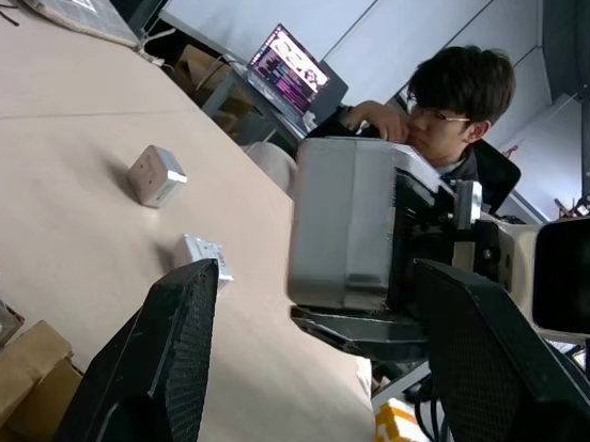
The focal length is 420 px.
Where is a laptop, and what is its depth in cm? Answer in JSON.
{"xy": [284, 73], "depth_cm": 160.7}
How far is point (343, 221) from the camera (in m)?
0.105
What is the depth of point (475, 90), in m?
0.874
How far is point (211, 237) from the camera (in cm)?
40.7
